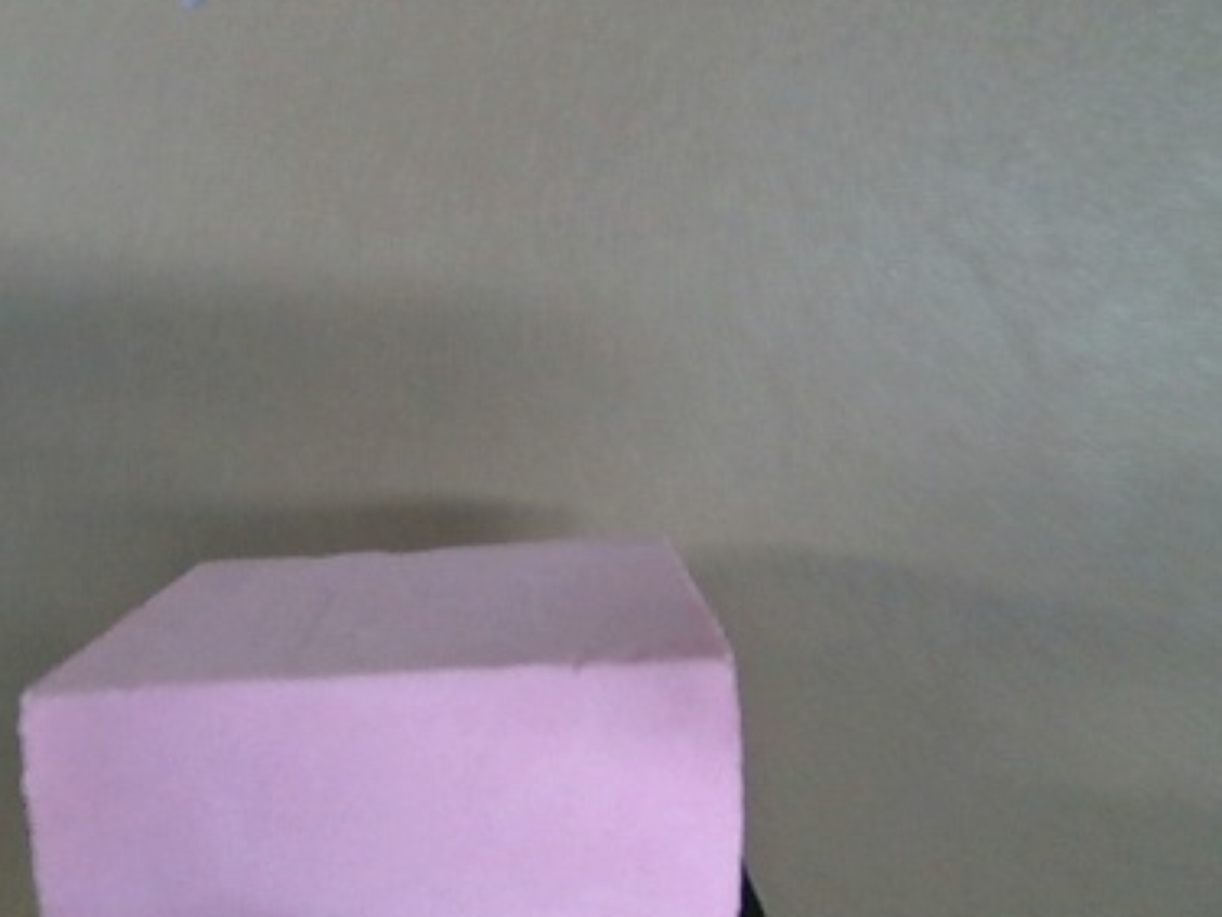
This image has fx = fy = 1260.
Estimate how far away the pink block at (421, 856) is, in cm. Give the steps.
True span ≈ 6.3 cm
Endpoints: (34, 856), (739, 856)
Apparent span = 739 − 34 = 705 px
Distance = focal length × true span ÷ apparent span = 1260 × 6.3 ÷ 705 = 11.3 cm
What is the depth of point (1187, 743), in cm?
21.0
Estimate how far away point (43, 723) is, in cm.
11.1
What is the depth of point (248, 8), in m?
0.210
